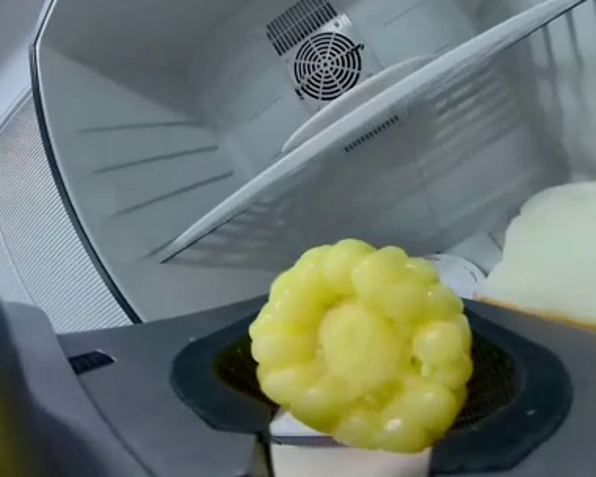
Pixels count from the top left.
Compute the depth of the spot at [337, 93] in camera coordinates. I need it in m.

0.229 metres

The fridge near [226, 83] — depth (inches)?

11.0 inches

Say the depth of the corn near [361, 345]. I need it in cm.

7.8 centimetres

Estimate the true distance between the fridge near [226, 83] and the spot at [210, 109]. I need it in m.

0.040 metres

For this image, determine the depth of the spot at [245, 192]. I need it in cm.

14.9 centimetres

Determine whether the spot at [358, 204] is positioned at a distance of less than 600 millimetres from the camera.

yes

